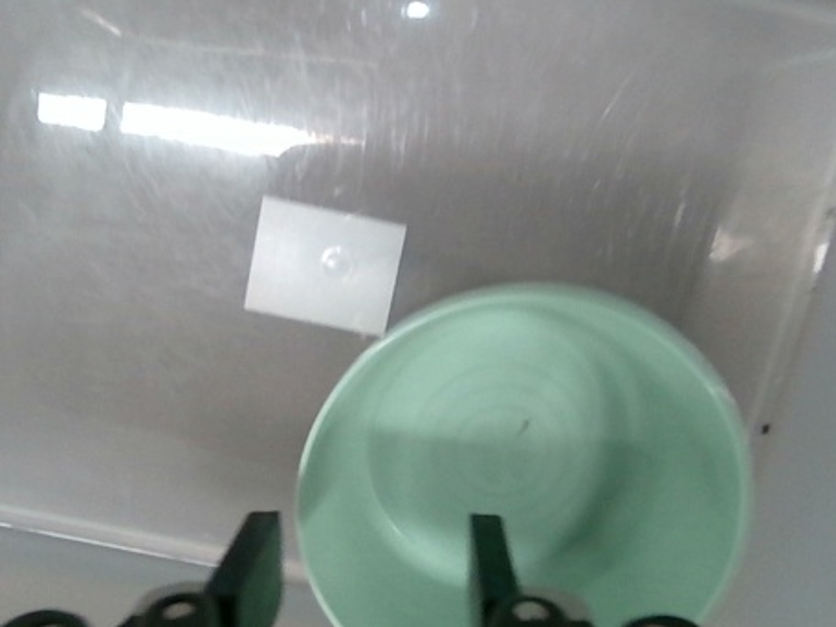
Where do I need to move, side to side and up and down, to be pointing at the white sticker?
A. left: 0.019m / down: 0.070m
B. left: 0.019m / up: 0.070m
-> B.
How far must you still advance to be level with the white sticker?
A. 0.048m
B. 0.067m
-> B.
